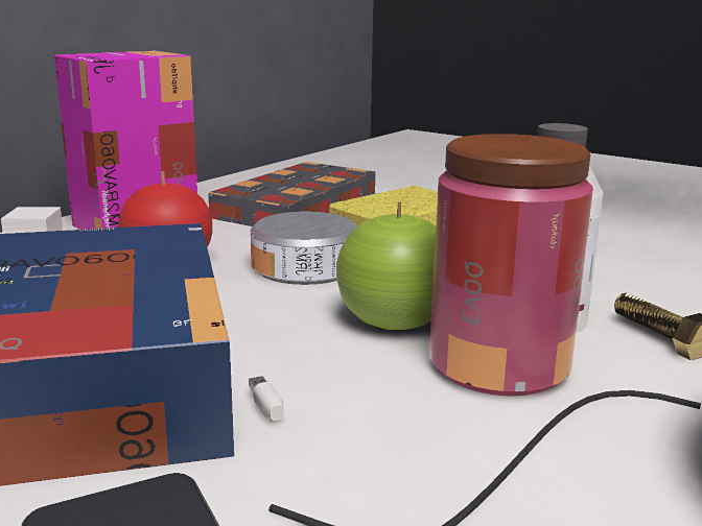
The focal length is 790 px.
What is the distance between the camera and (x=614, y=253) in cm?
66.8

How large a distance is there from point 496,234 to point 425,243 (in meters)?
0.087

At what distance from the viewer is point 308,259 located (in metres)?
0.576

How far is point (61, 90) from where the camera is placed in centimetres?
67.3

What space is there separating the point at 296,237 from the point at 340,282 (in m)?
0.094

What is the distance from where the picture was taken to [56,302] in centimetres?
39.0

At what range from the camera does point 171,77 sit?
26.81 inches

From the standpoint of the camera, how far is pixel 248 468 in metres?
0.363

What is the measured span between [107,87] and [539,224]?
1.329ft

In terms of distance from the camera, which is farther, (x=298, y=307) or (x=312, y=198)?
(x=312, y=198)

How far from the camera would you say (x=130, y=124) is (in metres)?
0.666

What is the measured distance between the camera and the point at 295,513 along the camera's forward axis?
1.071 ft

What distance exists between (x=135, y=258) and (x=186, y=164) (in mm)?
274

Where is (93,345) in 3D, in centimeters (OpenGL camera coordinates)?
(-11.2, -3.6, -34.4)

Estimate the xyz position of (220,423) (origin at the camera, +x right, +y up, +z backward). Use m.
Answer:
(-0.060, -0.074, -0.363)
